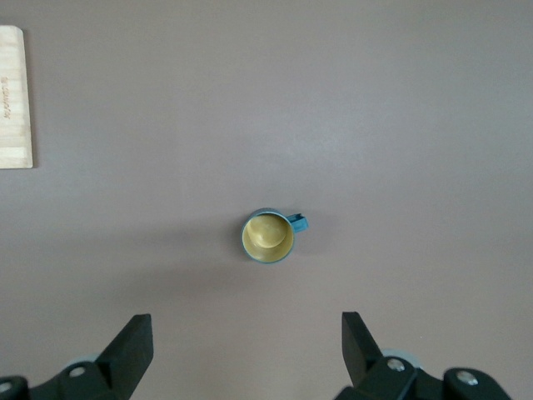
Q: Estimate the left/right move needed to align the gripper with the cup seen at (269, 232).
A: 1.6 cm to the right.
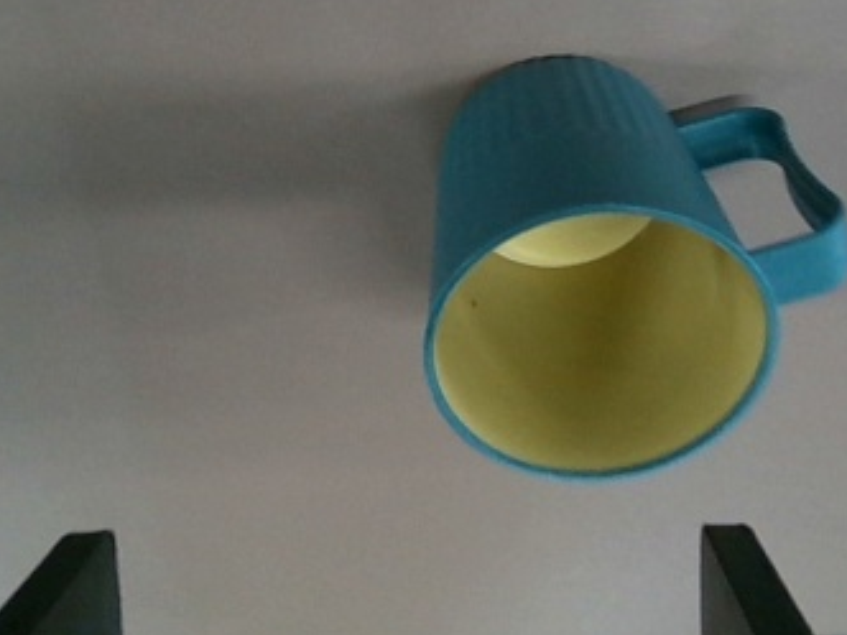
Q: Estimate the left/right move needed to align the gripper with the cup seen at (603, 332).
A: 4.9 cm to the right.
